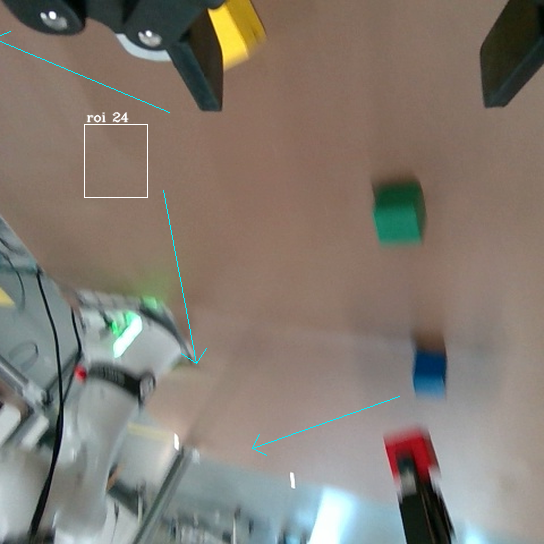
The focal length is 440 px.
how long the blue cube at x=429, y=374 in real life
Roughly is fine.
around 0.07 m
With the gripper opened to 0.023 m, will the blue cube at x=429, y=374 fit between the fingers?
no
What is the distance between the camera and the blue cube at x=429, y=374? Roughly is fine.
around 0.66 m
